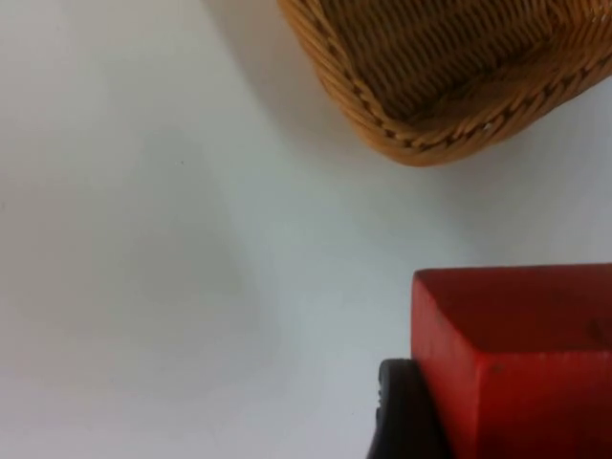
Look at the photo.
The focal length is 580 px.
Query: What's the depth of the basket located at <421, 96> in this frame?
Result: About 30.8 centimeters.
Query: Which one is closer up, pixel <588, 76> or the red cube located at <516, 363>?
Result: The red cube located at <516, 363>.
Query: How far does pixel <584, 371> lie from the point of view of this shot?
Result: About 7.6 centimeters.
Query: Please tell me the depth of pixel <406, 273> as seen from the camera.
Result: About 30.7 centimeters.
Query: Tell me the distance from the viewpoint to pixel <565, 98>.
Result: About 26.6 centimeters.
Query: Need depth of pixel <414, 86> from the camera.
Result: About 30.8 centimeters.
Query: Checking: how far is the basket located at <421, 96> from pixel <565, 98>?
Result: About 7.2 centimeters.
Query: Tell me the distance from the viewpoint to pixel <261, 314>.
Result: About 28.9 centimeters.
